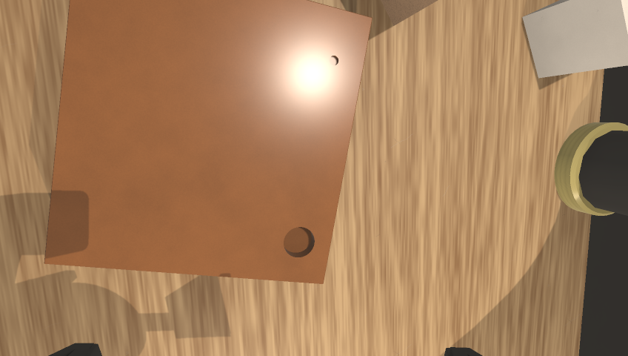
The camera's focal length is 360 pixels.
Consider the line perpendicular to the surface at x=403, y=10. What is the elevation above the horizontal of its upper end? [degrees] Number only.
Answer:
0
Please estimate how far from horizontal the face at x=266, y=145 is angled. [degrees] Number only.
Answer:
0
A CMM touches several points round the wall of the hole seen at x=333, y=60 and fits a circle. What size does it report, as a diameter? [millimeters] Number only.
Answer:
7
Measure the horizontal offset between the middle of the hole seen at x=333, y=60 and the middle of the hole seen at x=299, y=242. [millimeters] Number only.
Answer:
131
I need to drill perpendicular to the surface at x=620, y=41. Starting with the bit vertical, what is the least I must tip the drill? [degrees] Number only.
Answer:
90
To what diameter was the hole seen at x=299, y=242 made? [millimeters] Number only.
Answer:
23
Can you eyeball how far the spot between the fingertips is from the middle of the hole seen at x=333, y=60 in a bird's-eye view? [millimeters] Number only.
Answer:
116
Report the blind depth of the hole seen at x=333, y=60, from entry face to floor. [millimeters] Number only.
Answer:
3
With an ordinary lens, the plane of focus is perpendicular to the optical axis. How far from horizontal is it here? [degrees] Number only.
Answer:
16
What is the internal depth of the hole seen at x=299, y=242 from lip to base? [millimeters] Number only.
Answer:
10
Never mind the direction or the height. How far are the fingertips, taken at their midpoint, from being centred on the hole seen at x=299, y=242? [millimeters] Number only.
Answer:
51
